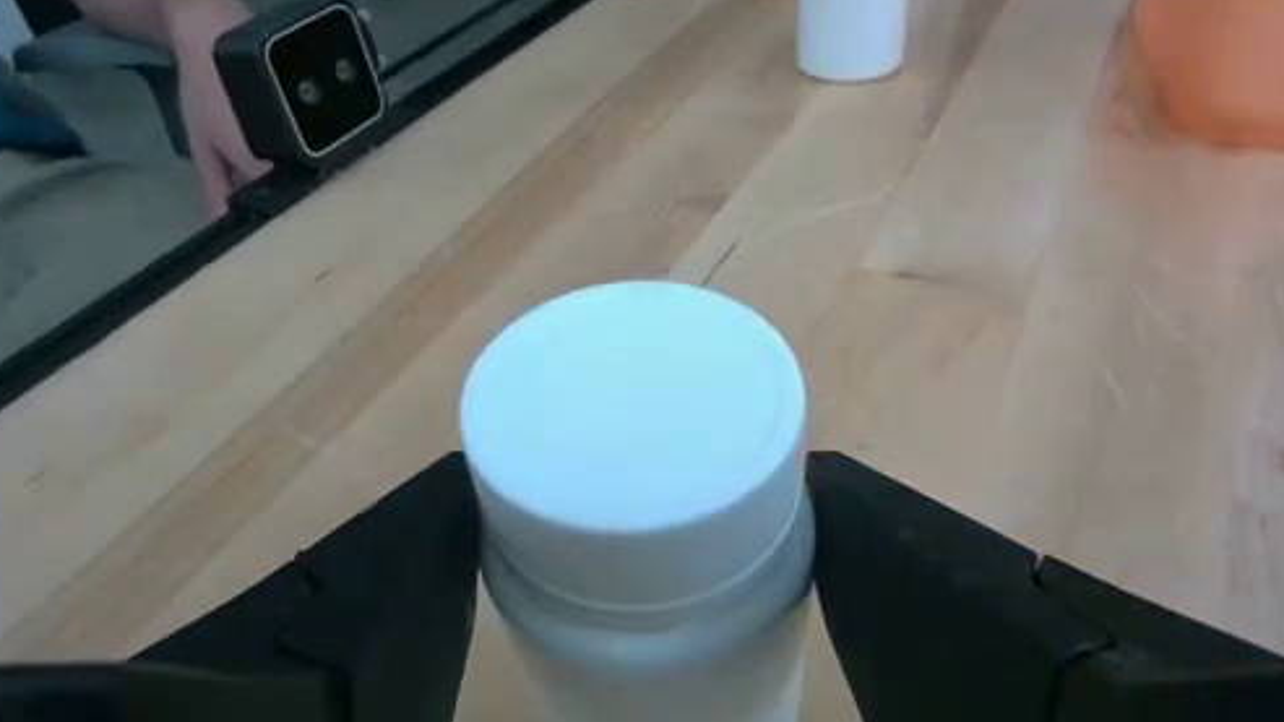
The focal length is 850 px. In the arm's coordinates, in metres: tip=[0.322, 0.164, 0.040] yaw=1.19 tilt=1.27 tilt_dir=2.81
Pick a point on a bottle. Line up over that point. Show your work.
Bottle: pixel (639, 543)
Where the gripper would land: (660, 496)
Gap right in the image: about -0.003 m
Gap up in the image: about -0.016 m
Image right, in the arm's axes = (cos(yaw), sin(yaw)) = (cos(1.19), sin(1.19)) = (0.372, 0.928)
Image up, in the arm's axes = (-sin(yaw), cos(yaw)) = (-0.928, 0.372)
Move = gap right * image right + gap up * image up = -0.003 * (0.372, 0.928) + (-0.016) * (-0.928, 0.372) = (0.014, -0.009) m
Goal = tip + move = (0.322, 0.164) + (0.014, -0.009) = (0.336, 0.155) m
Length of the move = sqrt(0.014^2 + (-0.009)^2) = 0.017 m
Lined up already (within 0.02 m)? 0.017 < 0.02, so yes
